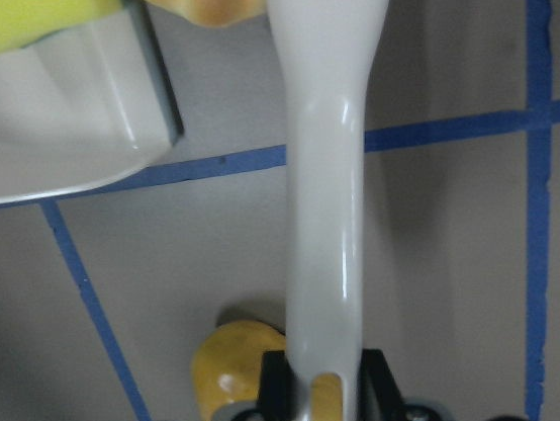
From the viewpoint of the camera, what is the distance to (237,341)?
0.771 feet

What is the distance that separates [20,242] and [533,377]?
28.9 centimetres

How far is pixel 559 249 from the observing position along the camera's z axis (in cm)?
21.7

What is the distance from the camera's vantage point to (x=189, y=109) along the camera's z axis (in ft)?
0.70

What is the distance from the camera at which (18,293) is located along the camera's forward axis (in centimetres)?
27.7

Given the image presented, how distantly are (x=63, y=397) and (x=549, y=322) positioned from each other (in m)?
0.30

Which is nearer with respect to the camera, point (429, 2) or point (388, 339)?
point (429, 2)

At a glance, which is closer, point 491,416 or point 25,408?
point 491,416

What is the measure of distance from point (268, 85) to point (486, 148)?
0.10 m

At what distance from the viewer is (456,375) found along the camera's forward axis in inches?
10.12

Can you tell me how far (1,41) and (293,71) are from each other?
0.405ft

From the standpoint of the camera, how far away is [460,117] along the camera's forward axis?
0.20 metres

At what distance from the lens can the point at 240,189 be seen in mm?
228

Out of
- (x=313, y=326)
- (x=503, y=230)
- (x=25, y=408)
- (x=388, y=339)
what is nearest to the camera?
(x=313, y=326)

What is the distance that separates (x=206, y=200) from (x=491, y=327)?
16.0cm

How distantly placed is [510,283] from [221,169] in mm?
151

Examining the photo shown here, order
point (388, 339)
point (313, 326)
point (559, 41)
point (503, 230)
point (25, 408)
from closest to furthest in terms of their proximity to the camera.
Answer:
point (313, 326)
point (559, 41)
point (503, 230)
point (388, 339)
point (25, 408)

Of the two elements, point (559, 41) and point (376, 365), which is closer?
point (376, 365)

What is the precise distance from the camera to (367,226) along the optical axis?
0.23 metres

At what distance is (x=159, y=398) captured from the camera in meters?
0.30

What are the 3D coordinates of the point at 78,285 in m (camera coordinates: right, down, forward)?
(-0.114, 0.043, 0.268)

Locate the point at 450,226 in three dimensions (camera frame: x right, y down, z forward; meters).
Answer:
(0.080, 0.007, 0.220)

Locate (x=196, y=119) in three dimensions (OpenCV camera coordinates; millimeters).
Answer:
(-38, -41, 216)
